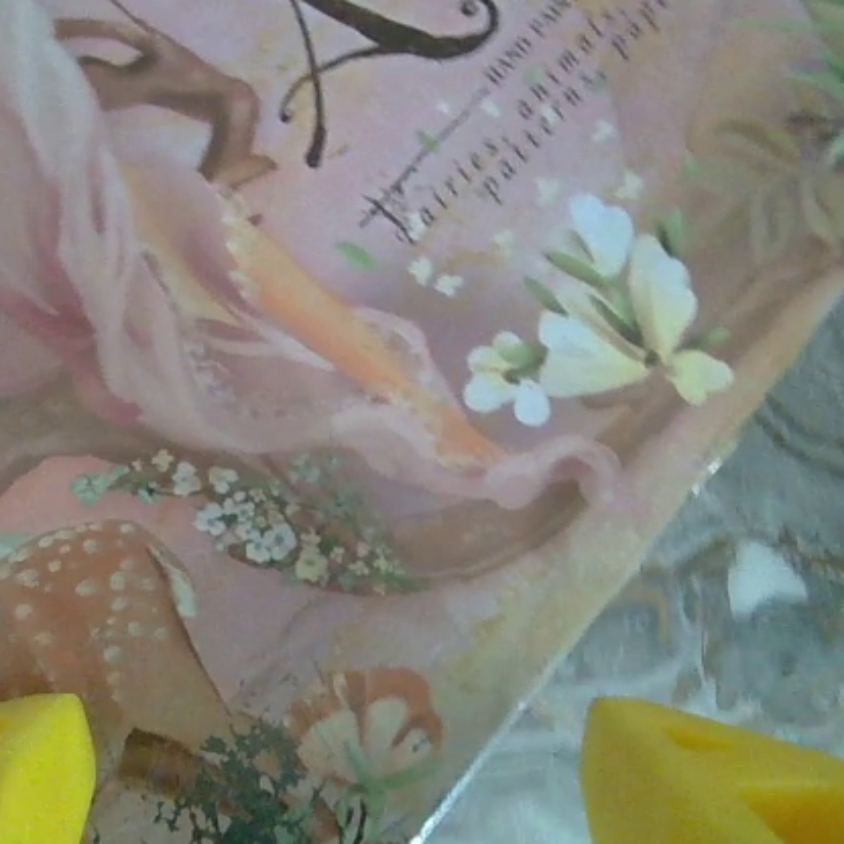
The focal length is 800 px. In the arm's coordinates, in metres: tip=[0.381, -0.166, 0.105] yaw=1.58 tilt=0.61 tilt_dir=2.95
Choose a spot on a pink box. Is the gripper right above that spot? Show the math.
Pink box: pixel (271, 363)
Going straight down, the gripper lands at: (328, 737)
Gap right in the picture ≈ -0.007 m
Gap up in the picture ≈ 0.045 m
Picture right, in the arm's axes = (cos(yaw), sin(yaw)) = (cos(1.58), sin(1.58)) = (-0.009, 1.000)
Picture up, in the arm's axes = (-sin(yaw), cos(yaw)) = (-1.000, -0.009)
Move = gap right × picture right + gap up × picture up = -0.007 × (-0.009, 1.000) + 0.045 × (-1.000, -0.009) = (-0.045, -0.007) m
Goal = tip + move = (0.381, -0.166) + (-0.045, -0.007) = (0.336, -0.173) m
Length of the move = √((-0.045)² + (-0.007)²) = 0.046 m
Lined up (within 0.02 m)? 0.046 ≥ 0.02, so no
